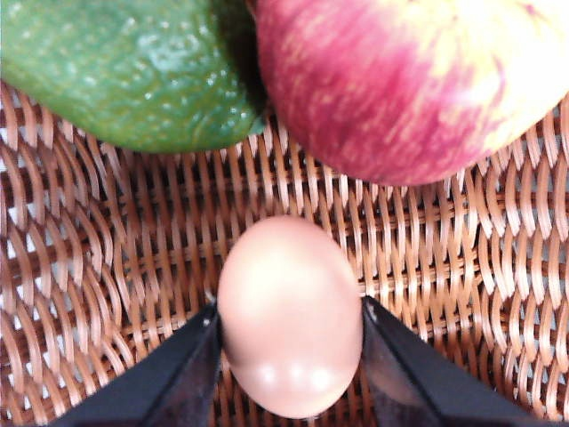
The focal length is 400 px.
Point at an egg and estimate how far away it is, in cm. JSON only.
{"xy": [289, 302], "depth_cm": 10.7}
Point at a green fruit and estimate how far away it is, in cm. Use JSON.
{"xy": [151, 75], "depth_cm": 8.9}
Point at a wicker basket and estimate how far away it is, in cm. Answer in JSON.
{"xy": [117, 237], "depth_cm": 14.1}
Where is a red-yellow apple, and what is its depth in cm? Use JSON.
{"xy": [400, 91], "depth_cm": 7.0}
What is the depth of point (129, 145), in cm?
10.0
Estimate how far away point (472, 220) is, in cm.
14.3
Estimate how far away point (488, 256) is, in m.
0.143
